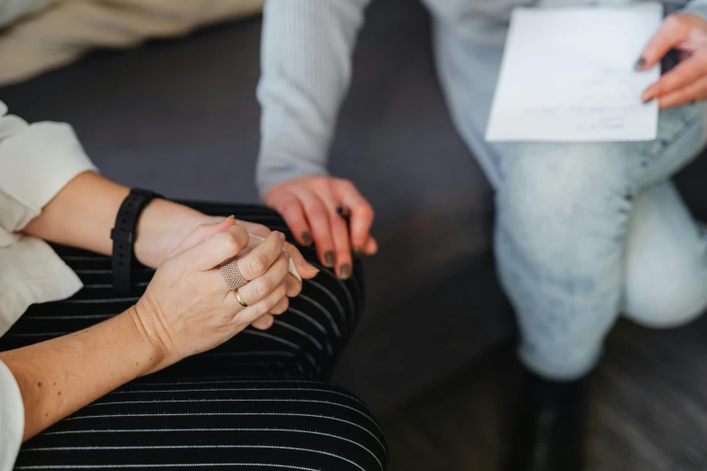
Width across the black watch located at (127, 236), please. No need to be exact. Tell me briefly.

0.02 m wide.

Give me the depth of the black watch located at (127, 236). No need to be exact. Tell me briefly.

I'd estimate 0.70 m.

